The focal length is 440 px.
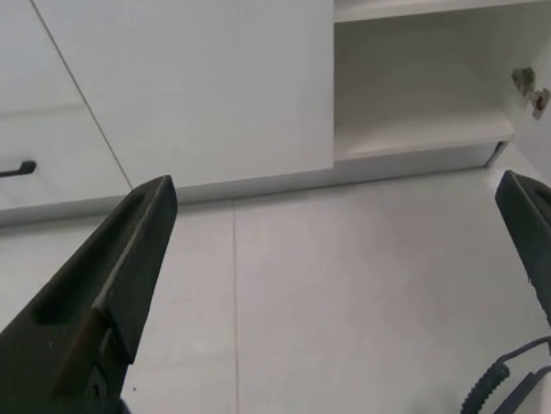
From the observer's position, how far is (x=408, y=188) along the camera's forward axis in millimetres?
915

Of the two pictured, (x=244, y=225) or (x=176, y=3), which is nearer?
(x=176, y=3)

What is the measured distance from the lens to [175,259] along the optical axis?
84.6 cm

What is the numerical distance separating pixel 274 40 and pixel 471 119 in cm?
46.0

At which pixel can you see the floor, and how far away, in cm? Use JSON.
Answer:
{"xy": [322, 310], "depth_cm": 76.0}

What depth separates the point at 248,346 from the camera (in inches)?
28.81

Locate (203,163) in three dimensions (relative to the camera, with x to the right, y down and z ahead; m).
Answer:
(-0.127, -0.076, 0.786)

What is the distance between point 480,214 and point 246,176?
475mm

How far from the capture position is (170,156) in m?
0.77

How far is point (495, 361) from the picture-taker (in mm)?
680

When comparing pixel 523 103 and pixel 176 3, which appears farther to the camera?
pixel 523 103

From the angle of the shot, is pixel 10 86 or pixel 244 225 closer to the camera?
pixel 10 86

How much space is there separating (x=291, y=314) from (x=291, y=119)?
1.091 ft

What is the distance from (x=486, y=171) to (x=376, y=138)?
11.34 inches

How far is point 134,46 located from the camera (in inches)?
23.90

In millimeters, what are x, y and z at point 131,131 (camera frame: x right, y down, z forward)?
(-230, -120, 717)

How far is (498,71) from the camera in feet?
2.75

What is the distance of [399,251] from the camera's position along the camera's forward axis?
0.82m
